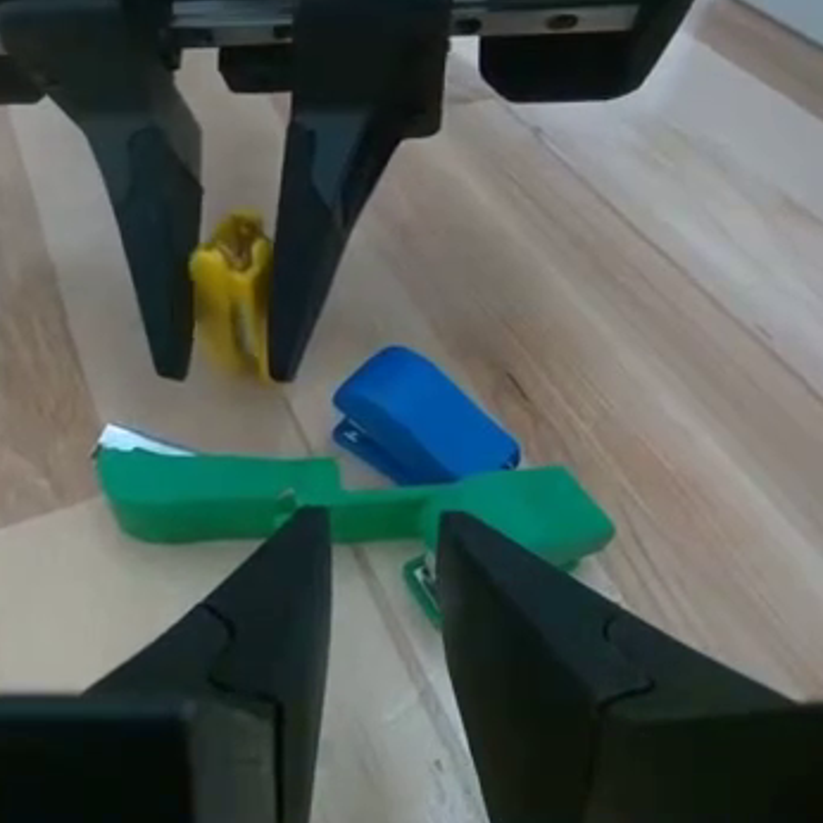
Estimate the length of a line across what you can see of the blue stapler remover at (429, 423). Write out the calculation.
Physical size: about 2.4 cm
Opposite edges: (383, 475), (460, 391)
Apparent size = sqrt((460 - 383)^2 + (475 - 391)^2) = 114 px
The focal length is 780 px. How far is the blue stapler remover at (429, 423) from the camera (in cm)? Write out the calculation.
Depth = focal length * physical size / apparent size = 780 * 2.4 / 114 = 16.4 cm
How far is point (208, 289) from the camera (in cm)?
16.7
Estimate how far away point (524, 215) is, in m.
0.23
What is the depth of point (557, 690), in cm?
6.5
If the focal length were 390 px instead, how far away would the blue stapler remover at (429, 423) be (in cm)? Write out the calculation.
Depth = focal length * physical size / apparent size = 390 * 2.4 / 114 = 8.2 cm
